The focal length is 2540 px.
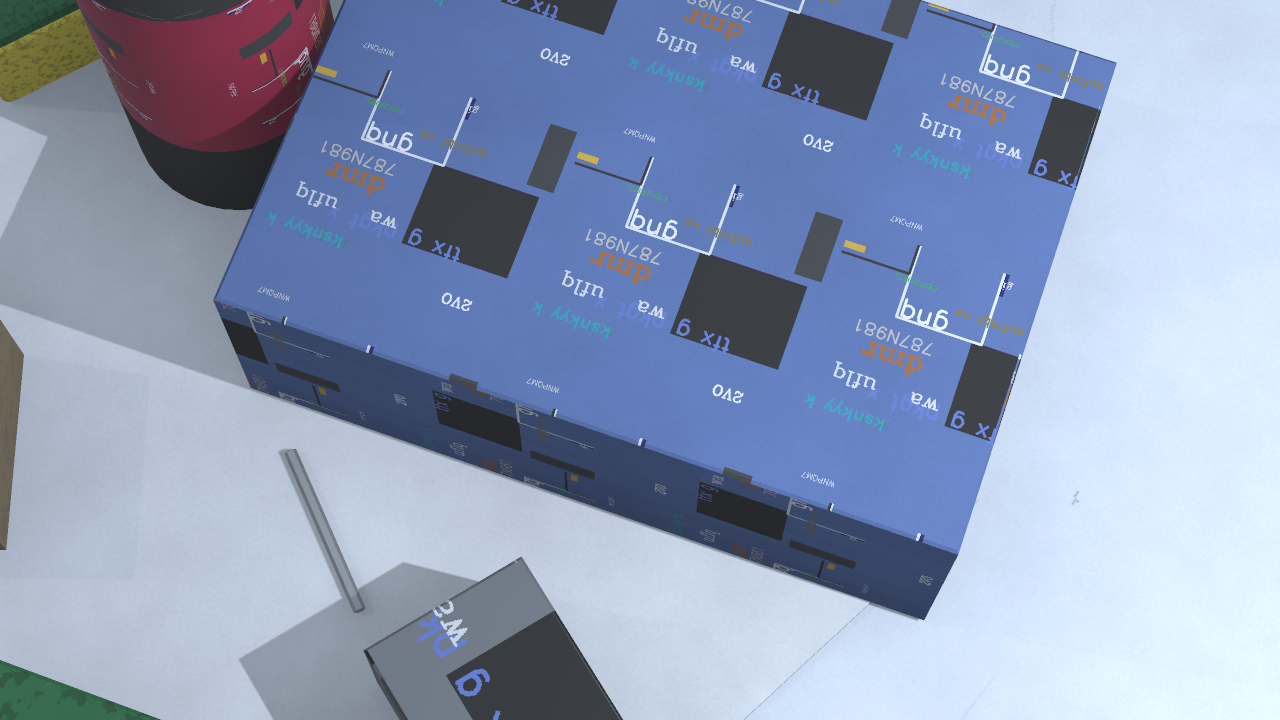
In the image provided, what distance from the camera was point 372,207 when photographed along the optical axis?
62.2 centimetres

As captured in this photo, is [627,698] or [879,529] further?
[627,698]

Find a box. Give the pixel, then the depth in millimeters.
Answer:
(678, 258), 618 millimeters

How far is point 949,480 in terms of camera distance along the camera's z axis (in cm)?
60.1

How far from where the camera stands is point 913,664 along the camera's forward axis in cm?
65.9

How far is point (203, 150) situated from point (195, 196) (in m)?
0.04

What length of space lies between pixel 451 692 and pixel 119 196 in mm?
179

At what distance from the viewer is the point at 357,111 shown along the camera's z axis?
63.0 cm

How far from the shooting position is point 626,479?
0.64 meters

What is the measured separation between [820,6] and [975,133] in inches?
2.02

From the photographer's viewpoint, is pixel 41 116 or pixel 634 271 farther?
pixel 41 116

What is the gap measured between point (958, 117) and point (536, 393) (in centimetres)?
12.7

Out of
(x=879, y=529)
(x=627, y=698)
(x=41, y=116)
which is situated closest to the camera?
(x=879, y=529)

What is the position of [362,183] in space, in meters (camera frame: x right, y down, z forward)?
(-0.068, -0.043, 0.624)

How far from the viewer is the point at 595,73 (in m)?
0.63

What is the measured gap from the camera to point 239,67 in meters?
0.62

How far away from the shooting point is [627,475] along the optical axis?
0.63m

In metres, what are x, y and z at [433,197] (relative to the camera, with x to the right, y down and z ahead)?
(-0.051, -0.040, 0.623)
